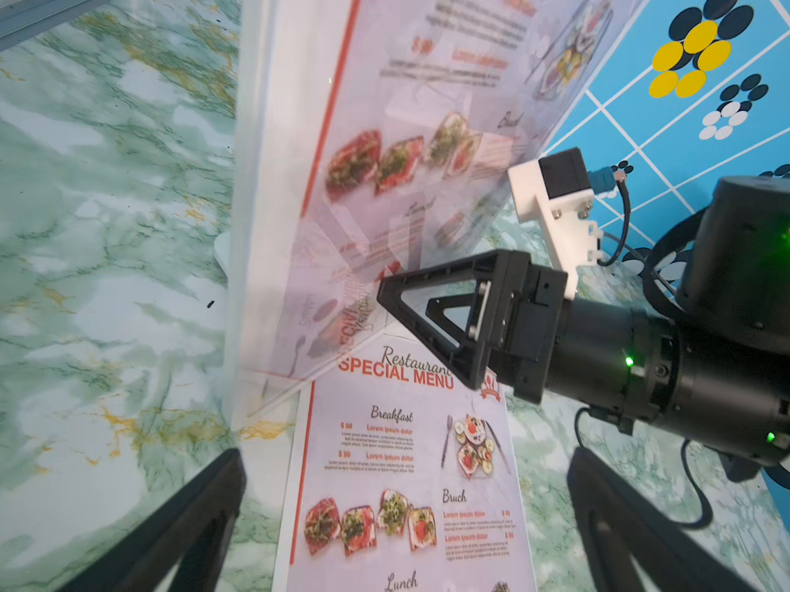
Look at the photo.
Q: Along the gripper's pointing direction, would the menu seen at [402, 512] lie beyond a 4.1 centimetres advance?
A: Yep.
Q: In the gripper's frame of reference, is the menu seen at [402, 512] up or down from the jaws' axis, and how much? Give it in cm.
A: Down 16.5 centimetres.
